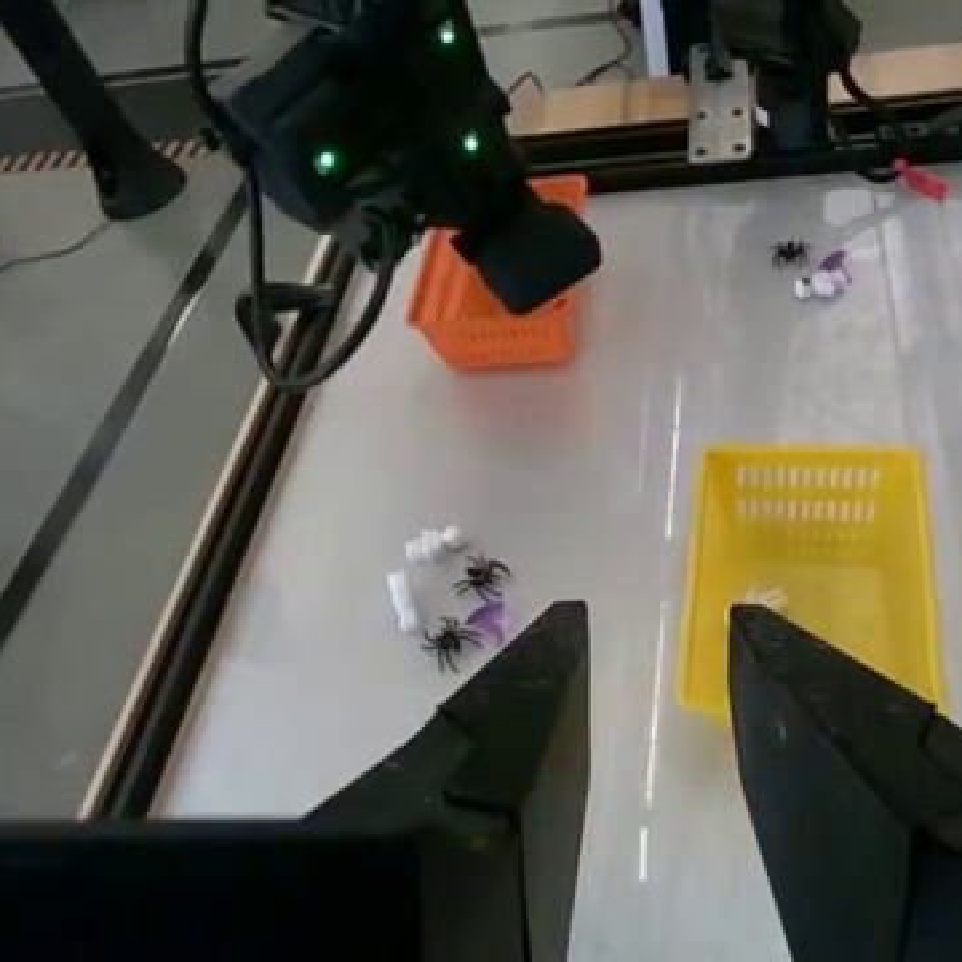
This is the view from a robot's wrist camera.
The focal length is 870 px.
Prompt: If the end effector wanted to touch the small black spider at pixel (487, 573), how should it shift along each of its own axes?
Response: 6.7 centimeters left, 16.4 centimeters down, 36.5 centimeters forward

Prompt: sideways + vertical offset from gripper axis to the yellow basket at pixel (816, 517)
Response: 11.9 centimeters right, 12.4 centimeters down

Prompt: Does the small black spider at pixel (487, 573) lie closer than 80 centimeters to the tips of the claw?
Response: yep

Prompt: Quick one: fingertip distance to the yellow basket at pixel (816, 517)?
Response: 39.2 centimeters

